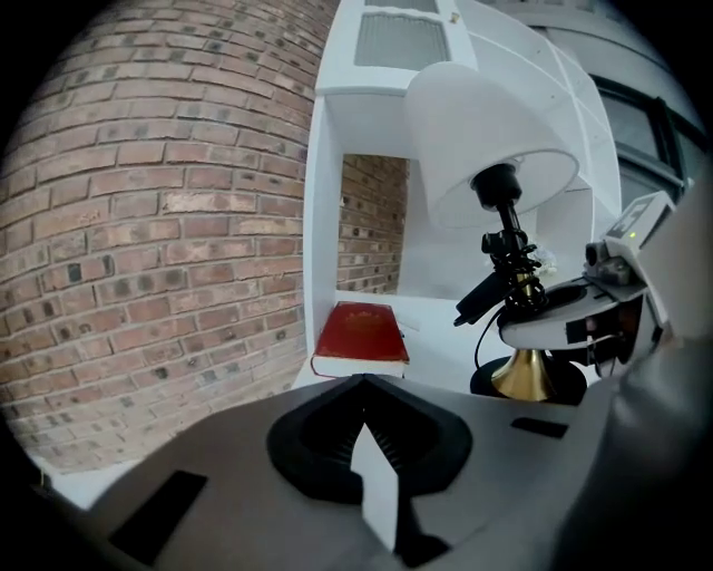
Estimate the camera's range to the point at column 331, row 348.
Around 0.30 metres.

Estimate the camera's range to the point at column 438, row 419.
Around 0.05 metres.

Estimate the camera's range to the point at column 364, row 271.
Around 0.79 metres.

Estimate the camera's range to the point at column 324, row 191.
Around 0.29 metres.

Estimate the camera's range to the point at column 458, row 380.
Around 0.28 metres.

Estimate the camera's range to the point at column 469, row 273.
Around 0.84 metres.

